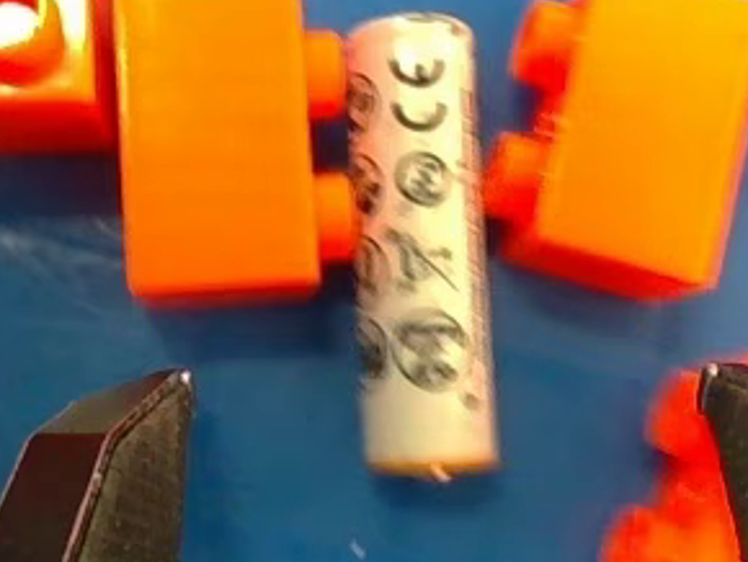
* **the silver battery at (413, 91) longest visible dimension (cm):** 4.8
* **the silver battery at (413, 91) grip opening (cm):** 1.3
* **the silver battery at (413, 91) depth (cm):** 10.7
